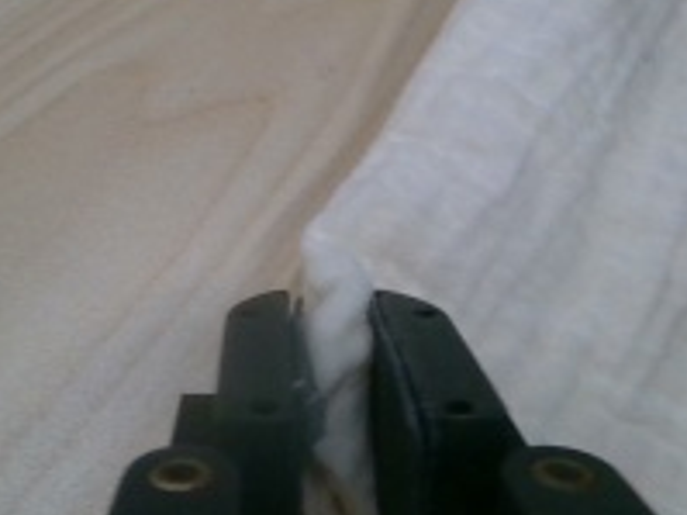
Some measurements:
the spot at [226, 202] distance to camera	127 mm
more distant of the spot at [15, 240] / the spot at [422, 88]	The spot at [422, 88]
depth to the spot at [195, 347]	113 mm
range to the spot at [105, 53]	135 mm
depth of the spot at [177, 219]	123 mm
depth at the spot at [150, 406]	107 mm
